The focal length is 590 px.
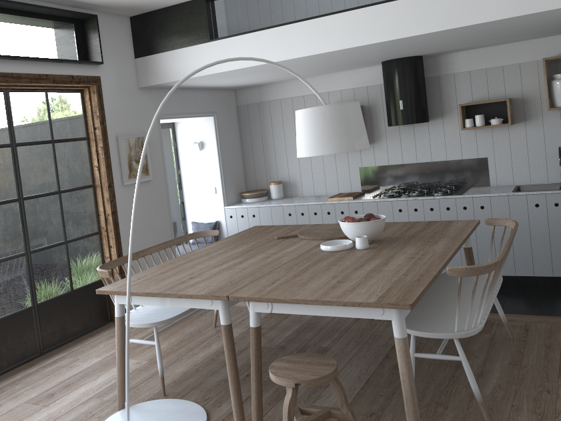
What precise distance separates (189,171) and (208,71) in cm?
209

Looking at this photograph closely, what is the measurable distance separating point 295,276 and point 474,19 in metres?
2.33

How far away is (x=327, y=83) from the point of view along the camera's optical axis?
22.2 ft

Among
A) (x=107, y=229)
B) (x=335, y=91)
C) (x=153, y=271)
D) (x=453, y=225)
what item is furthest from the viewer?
(x=335, y=91)

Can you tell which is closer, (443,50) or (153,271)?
(153,271)

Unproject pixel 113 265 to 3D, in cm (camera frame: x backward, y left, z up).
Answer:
(-402, 115, -38)

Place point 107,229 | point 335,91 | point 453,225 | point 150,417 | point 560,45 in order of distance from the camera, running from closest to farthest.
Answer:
point 150,417 < point 453,225 < point 107,229 < point 560,45 < point 335,91

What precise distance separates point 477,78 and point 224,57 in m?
2.66

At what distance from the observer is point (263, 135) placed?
23.7 feet

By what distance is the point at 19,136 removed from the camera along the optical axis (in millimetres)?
4505

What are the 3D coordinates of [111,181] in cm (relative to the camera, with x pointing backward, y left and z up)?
(-523, 154, 26)

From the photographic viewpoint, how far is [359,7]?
457 cm

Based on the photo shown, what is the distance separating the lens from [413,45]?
197 inches

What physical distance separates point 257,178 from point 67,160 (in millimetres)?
2872

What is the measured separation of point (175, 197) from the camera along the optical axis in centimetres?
711

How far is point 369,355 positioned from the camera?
4100 millimetres

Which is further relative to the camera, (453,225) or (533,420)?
(453,225)

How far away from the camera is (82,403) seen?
3728 millimetres

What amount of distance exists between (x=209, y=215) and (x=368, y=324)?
116 inches

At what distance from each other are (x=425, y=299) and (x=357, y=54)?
242cm

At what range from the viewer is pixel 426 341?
4.27 m

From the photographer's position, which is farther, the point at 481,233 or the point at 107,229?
the point at 481,233

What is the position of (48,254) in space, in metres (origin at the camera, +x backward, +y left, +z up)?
(-4.75, 1.91, -0.37)
